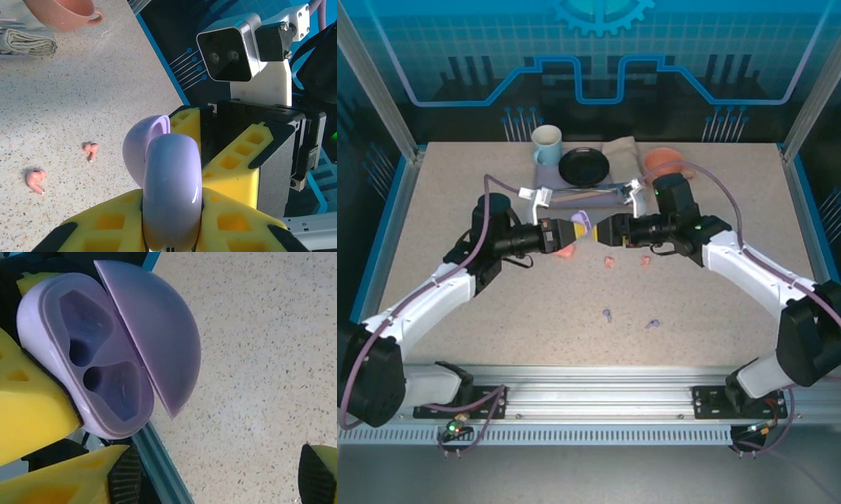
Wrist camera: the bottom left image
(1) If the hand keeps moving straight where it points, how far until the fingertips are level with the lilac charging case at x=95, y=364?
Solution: 1.0 cm
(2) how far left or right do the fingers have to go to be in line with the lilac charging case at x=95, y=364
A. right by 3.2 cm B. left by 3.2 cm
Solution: B. left by 3.2 cm
